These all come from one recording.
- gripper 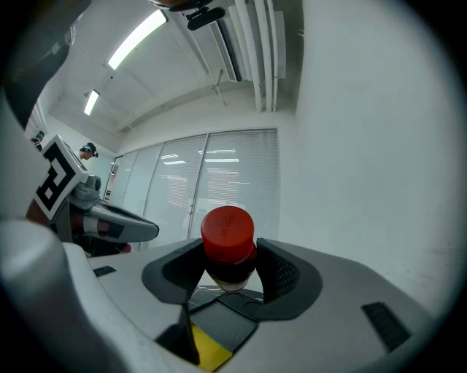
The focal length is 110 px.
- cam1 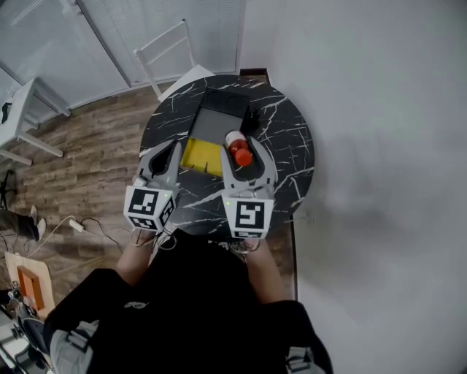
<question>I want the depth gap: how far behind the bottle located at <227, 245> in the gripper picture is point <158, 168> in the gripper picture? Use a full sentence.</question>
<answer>Measured from the camera, point <158, 168> in the gripper picture sits behind the bottle located at <227, 245> in the gripper picture by 1.81 m.</answer>
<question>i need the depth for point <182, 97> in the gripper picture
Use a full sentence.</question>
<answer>Along the camera's viewing axis, point <182, 97> in the gripper picture is 2.16 m out.</answer>
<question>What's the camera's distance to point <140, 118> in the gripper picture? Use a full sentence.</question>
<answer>The distance between the camera and point <140, 118> in the gripper picture comes out to 2.71 m.</answer>
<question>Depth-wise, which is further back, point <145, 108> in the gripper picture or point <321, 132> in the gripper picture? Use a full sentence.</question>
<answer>Of point <145, 108> in the gripper picture and point <321, 132> in the gripper picture, the one sitting further away is point <145, 108> in the gripper picture.</answer>
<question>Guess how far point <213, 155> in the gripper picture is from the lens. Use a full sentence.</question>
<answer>Point <213, 155> in the gripper picture is at a depth of 1.61 m.</answer>
